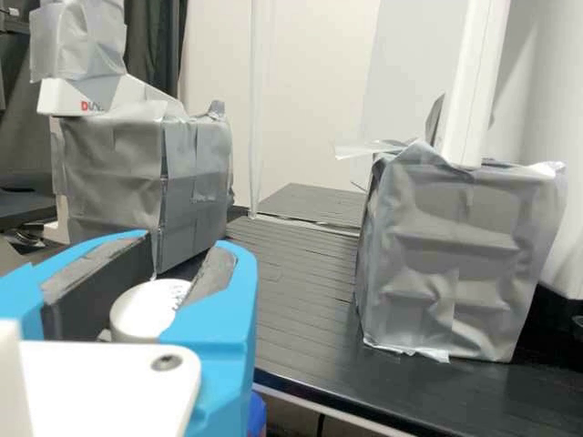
- How far do you reckon point [567, 409] is from point [298, 272]?
A: 0.091 m B: 0.947 m C: 0.199 m D: 0.434 m
- C: 0.199 m
- Along the viewing direction, how far away is point [298, 272]?
A: 0.215 m B: 0.537 m C: 0.340 m D: 0.136 m
- C: 0.340 m
- Estimate depth: point [26, 127].
A: 1.039 m B: 0.543 m C: 0.283 m D: 0.148 m
- A: 1.039 m
- Could you work out the distance between point [337, 69] and point [26, 127]?
A: 1.409 m B: 0.829 m C: 0.488 m D: 0.287 m
- B: 0.829 m
- Tell me how far into the scene point [145, 198] sits, measured from the camera.
A: 0.289 m B: 0.142 m
- A: 0.289 m
- Which of point [337, 69] and point [135, 187] is at the front, depth-wise?
A: point [135, 187] B: point [337, 69]
- A: point [135, 187]
- Quick one: depth of point [266, 352]?
A: 0.490 m B: 0.228 m C: 0.334 m D: 0.719 m
- B: 0.228 m
